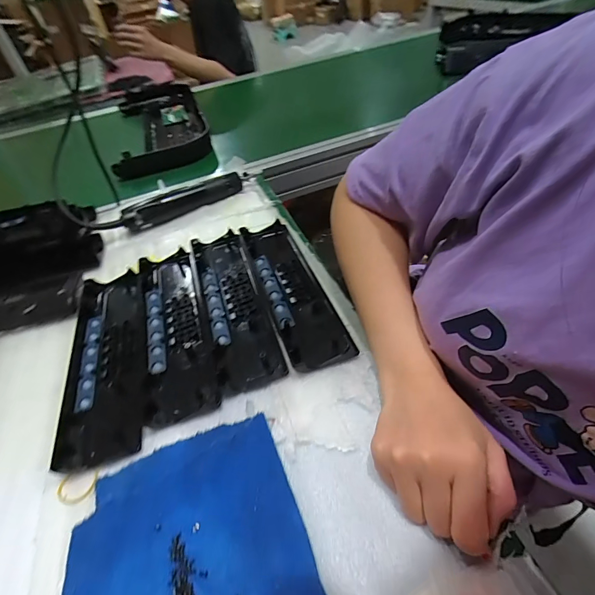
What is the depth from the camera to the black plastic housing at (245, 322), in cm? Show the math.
Edge pixels: (214, 240), (258, 388)
Physical size across the view ≈ 18.1 cm
Size in pixels = √((258 - 214)² + (388 - 240)²) = 154 px
Focal length ≈ 360 px
Depth = focal length × physical size / size in pixels = 360 × 18.1 / 154 = 42.3 cm
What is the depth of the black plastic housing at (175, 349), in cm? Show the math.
Edge pixels: (143, 258), (175, 424)
Physical size across the view ≈ 19.2 cm
Size in pixels = √((175 - 143)² + (424 - 258)²) = 169 px
Depth = focal length × physical size / size in pixels = 360 × 19.2 / 169 = 40.9 cm
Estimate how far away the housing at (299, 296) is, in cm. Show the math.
Edge pixels: (269, 225), (328, 366)
Physical size across the view ≈ 18.3 cm
Size in pixels = √((328 - 269)² + (366 - 225)²) = 153 px
Depth = focal length × physical size / size in pixels = 360 × 18.3 / 153 = 43.1 cm
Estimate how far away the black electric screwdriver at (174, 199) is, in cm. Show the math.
Edge pixels: (122, 224), (241, 178)
Physical size across the view ≈ 20.6 cm
Size in pixels = √((241 - 122)² + (224 - 178)²) = 128 px
Depth = focal length × physical size / size in pixels = 360 × 20.6 / 128 = 57.9 cm
